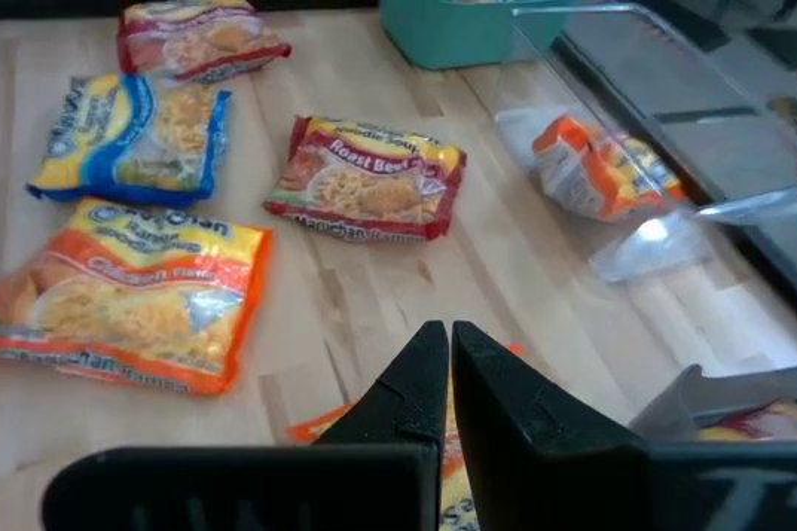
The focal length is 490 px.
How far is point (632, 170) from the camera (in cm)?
35.5
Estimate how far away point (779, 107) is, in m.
2.283
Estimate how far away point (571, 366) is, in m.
0.324
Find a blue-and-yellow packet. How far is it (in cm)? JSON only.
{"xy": [139, 133], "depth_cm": 33.8}
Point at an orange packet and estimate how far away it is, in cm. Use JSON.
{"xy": [125, 307], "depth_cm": 26.4}
